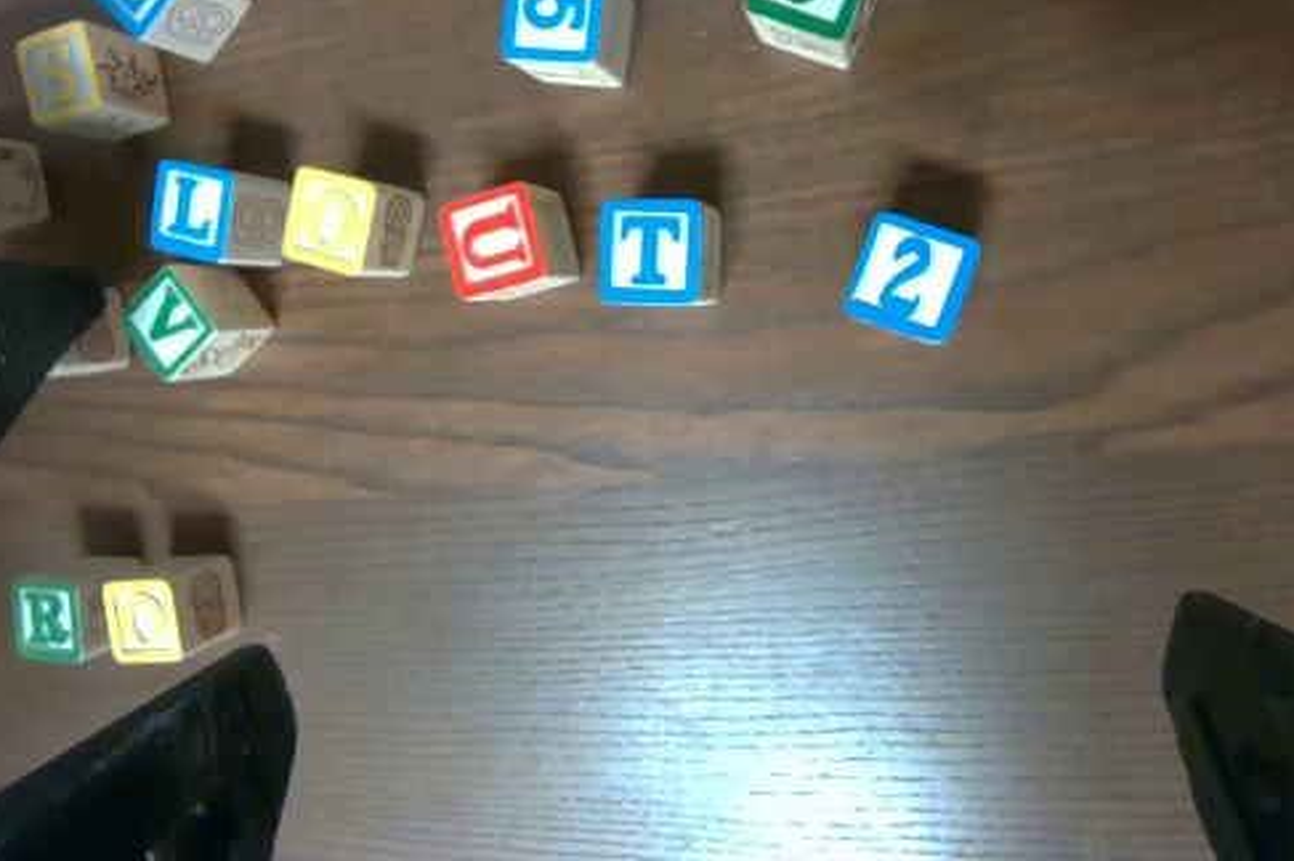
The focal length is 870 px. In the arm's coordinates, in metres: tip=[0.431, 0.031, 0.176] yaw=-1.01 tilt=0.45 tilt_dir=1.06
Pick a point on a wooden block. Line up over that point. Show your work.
Wooden block: at (508, 245)
Where the gripper would land: (829, 469)
Error right in the picture ≈ -0.095 m
Error up in the picture ≈ 0.068 m
Picture right, in the arm's axes = (cos(yaw), sin(yaw)) = (cos(-1.01), sin(-1.01)) = (0.532, -0.847)
Picture up, in the arm's axes = (-sin(yaw), cos(yaw)) = (0.847, 0.532)
Move = error right × picture right + error up × picture up = -0.095 × (0.532, -0.847) + 0.068 × (0.847, 0.532) = (0.007, 0.117) m
Goal = tip + move = (0.431, 0.031) + (0.007, 0.117) = (0.438, 0.148) m
Distance to move = √(0.007² + 0.117²) = 0.117 m
Already lined up (within 0.02 m)? 0.117 ≥ 0.02, so no
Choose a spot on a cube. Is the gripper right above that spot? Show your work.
Cube: at (179, 1)
Where the gripper would land: (829, 469)
Error right in the picture ≈ -0.213 m
Error up in the picture ≈ 0.152 m
Picture right, in the arm's axes = (cos(yaw), sin(yaw)) = (cos(-1.01), sin(-1.01)) = (0.532, -0.847)
Picture up, in the arm's axes = (-sin(yaw), cos(yaw)) = (0.847, 0.532)
Move = error right × picture right + error up × picture up = -0.213 × (0.532, -0.847) + 0.152 × (0.847, 0.532) = (0.015, 0.261) m
Goal = tip + move = (0.431, 0.031) + (0.015, 0.261) = (0.446, 0.292) m
Distance to move = √(0.015² + 0.261²) = 0.261 m
Lined up (within 0.02 m)? 0.261 ≥ 0.02, so no
